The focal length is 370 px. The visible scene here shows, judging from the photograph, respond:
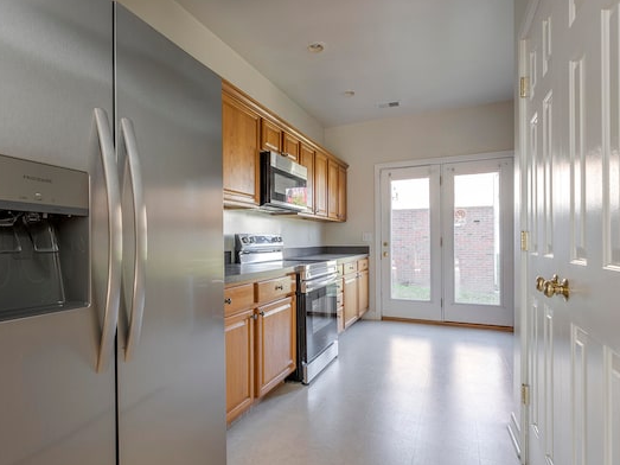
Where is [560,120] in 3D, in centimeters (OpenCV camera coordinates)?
(81, -36, 126)

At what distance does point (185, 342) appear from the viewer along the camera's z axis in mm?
1319

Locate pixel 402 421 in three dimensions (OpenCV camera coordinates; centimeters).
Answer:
(55, 113, 225)

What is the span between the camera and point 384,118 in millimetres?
4998

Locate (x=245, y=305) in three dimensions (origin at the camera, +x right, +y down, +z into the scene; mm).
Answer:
(-381, 429, 2158)

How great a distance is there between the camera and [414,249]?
16.1 feet

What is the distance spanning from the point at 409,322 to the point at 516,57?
11.6ft

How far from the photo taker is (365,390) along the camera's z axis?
2.69 meters

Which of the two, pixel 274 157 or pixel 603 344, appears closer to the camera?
pixel 603 344

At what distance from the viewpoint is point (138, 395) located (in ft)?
3.64

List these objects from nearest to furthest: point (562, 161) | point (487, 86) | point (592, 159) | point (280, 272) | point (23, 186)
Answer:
point (23, 186) → point (592, 159) → point (562, 161) → point (280, 272) → point (487, 86)

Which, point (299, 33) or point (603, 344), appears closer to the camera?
point (603, 344)

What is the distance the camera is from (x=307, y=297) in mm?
2901

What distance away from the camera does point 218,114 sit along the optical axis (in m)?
1.55

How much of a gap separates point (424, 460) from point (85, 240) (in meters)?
1.84

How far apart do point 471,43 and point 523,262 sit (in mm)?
2138

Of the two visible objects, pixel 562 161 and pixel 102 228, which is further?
pixel 562 161

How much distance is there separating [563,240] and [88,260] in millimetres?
1418

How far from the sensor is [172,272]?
1.26 metres

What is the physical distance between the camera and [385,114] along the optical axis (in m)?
4.87

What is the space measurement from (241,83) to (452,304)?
11.6 ft

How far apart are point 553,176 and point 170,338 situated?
1.45 m

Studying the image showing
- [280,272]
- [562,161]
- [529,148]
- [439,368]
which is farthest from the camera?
[439,368]
